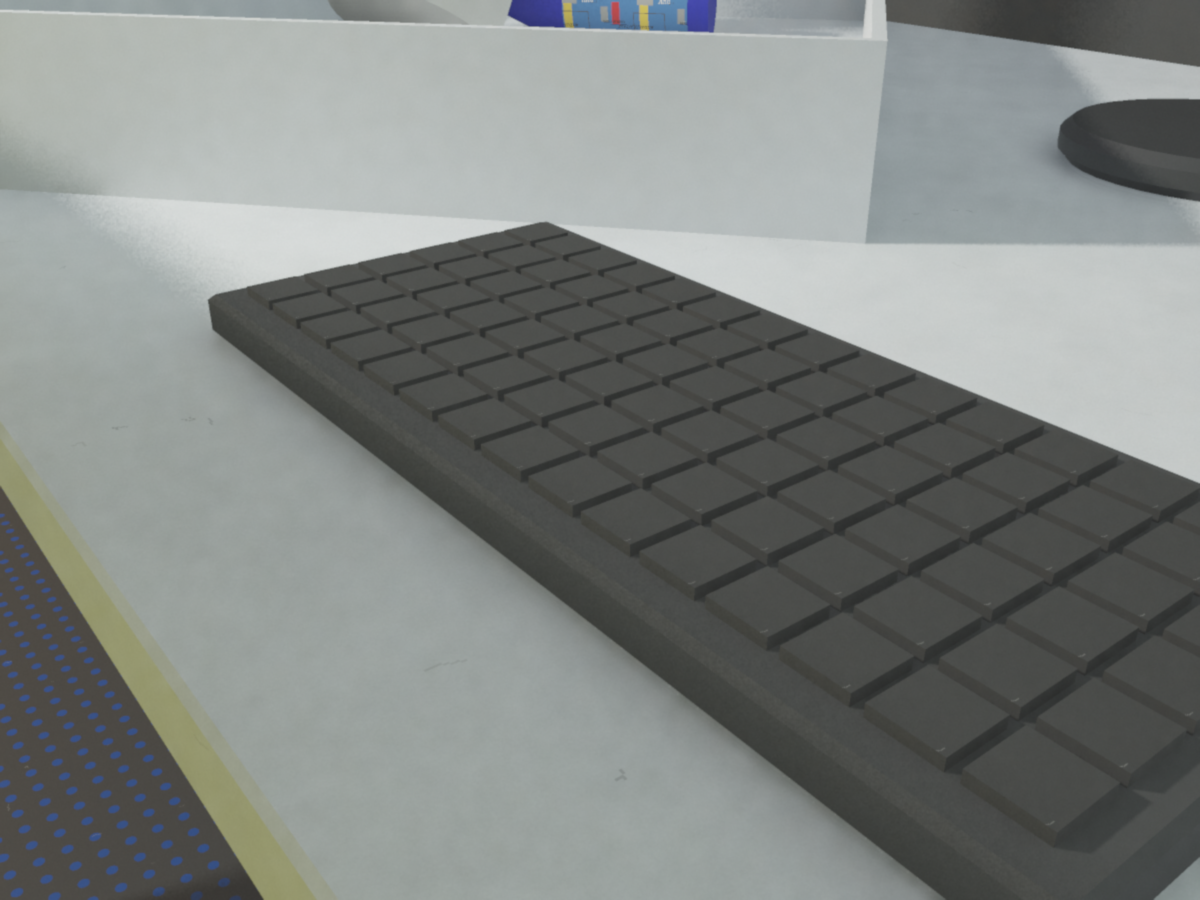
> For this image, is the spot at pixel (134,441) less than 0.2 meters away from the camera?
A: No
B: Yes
A
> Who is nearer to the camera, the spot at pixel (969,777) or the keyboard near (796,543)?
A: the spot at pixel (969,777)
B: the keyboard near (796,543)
A
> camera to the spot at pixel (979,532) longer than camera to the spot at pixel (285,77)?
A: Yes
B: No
B
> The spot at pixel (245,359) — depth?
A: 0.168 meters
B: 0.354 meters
B
